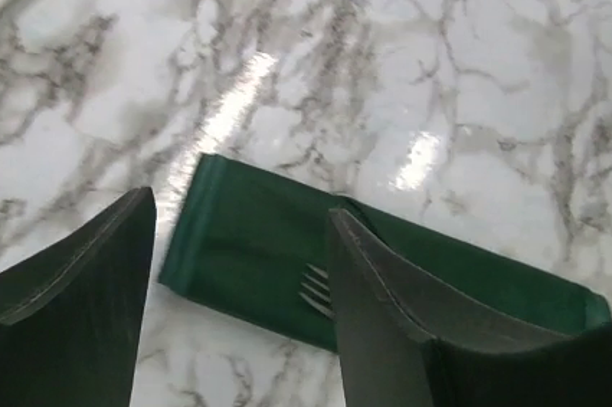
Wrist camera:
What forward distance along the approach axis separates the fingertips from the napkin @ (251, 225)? 0.075 m.
